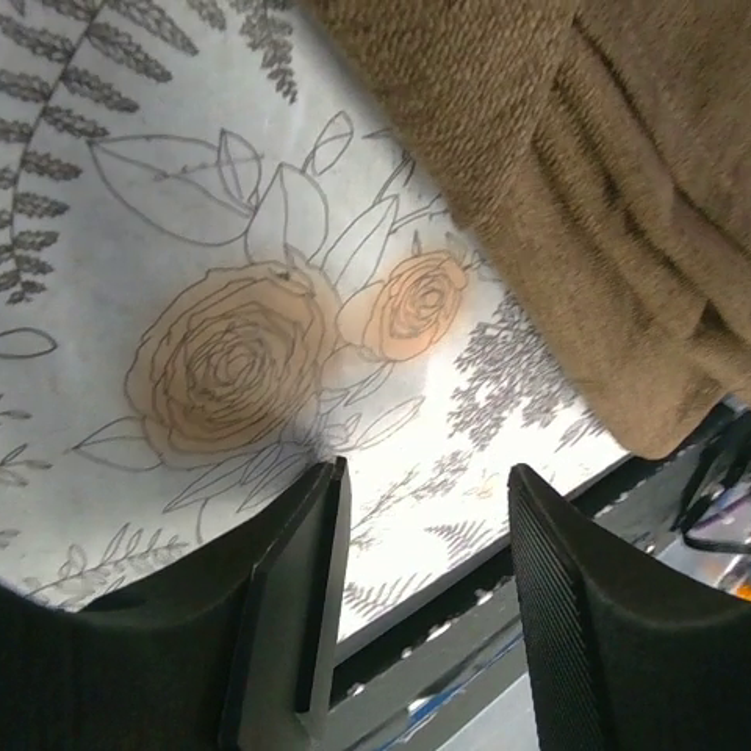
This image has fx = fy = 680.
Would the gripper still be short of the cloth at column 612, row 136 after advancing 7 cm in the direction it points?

no

